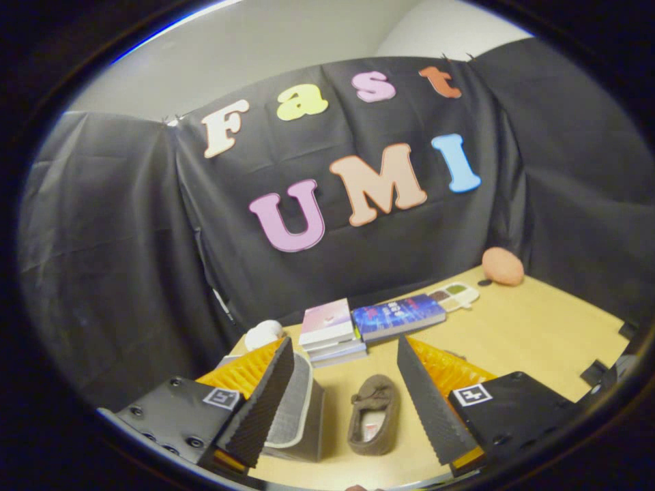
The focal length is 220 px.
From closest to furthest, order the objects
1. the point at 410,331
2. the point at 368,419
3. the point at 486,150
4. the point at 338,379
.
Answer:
the point at 368,419
the point at 338,379
the point at 410,331
the point at 486,150

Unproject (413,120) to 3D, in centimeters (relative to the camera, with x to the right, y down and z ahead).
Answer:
(38.8, -69.9, 85.7)

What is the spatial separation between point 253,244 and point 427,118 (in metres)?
1.098

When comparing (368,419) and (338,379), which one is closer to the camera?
(368,419)

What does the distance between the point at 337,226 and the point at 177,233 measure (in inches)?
29.67

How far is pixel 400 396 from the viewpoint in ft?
1.136

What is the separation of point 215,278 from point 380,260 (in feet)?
2.638

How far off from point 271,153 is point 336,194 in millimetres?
377

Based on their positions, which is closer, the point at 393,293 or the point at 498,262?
the point at 498,262

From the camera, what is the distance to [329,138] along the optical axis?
898 millimetres

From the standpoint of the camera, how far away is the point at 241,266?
3.305 feet

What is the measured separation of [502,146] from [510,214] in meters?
0.421

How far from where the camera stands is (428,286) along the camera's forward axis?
3.188 ft

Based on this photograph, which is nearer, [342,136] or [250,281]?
[342,136]

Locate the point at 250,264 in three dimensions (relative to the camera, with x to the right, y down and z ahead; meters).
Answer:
(-0.367, 0.098, 1.009)

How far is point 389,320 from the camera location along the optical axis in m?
0.602

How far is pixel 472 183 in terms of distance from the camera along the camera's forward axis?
871 mm

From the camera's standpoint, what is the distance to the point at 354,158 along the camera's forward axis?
904 mm

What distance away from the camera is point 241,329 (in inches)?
41.15

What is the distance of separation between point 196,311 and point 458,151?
148.7cm

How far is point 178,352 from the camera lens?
61.0 cm

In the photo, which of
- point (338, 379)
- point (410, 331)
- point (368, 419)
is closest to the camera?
point (368, 419)

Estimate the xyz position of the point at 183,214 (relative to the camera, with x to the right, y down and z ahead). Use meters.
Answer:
(-0.720, -0.182, 0.941)
